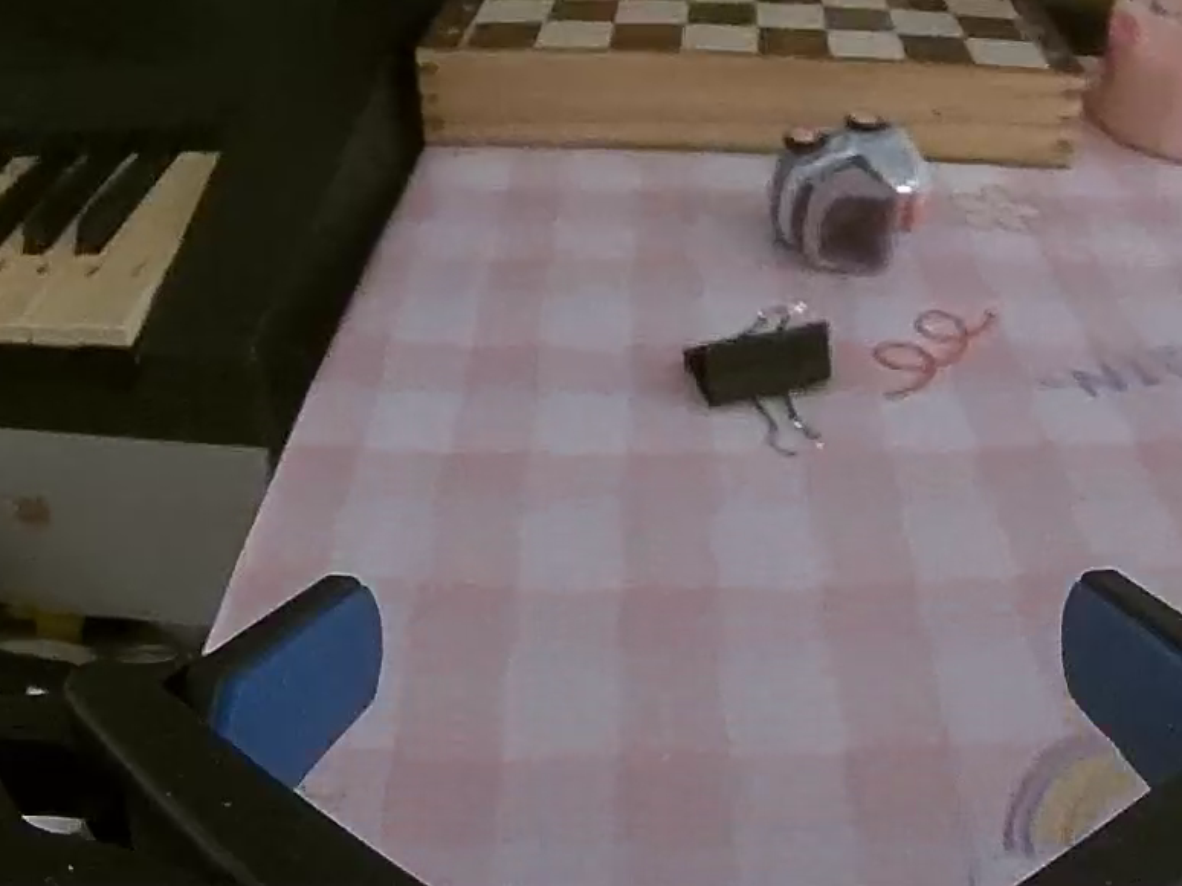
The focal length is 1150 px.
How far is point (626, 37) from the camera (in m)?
0.475
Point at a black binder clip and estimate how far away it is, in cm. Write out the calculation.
Pixel: (761, 362)
Edge pixels: (748, 328), (804, 446)
Span in the image = √((804 - 748)² + (446 - 328)²) = 131 px
Real span ≈ 3.9 cm
Distance from the camera = focal length · real span / span in the image = 1150 · 3.9 / 131 = 34.2 cm
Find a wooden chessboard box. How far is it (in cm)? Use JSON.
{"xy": [746, 69], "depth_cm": 46.4}
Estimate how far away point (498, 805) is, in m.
0.233
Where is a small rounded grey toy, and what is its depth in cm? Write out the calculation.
Pixel: (848, 202)
Edge pixels: (840, 272), (853, 120)
Span in the image = √((853 - 840)² + (272 - 120)²) = 153 px
Real span ≈ 5.7 cm
Distance from the camera = focal length · real span / span in the image = 1150 · 5.7 / 153 = 42.8 cm
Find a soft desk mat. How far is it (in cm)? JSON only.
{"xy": [1028, 481], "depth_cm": 32.5}
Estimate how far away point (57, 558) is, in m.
0.949
